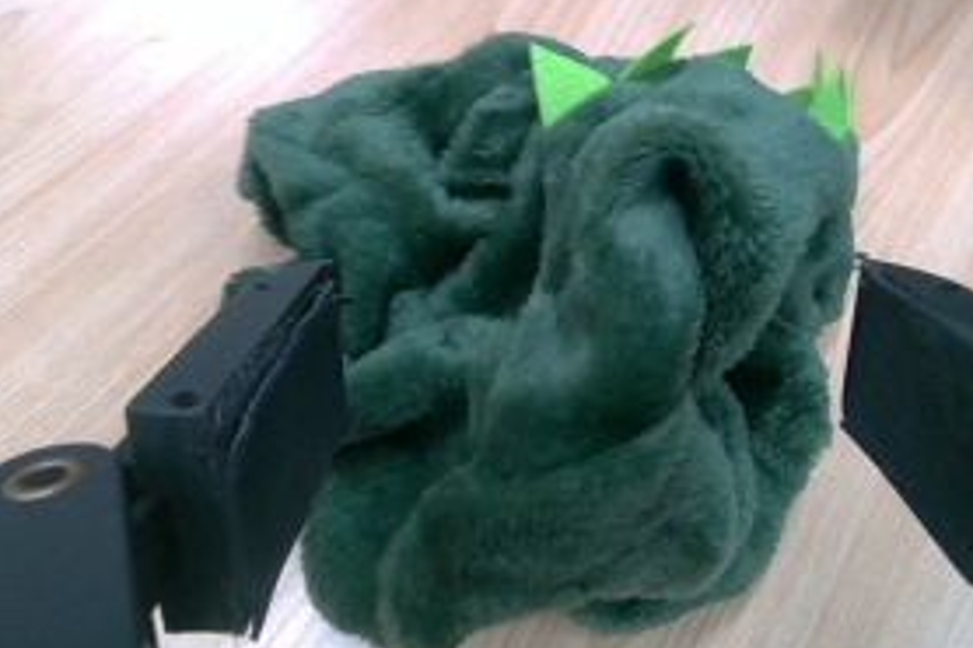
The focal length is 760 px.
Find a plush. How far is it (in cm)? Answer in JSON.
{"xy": [593, 253], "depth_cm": 11.9}
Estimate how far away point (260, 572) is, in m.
0.074
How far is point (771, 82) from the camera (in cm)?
26.5
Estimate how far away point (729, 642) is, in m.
0.178
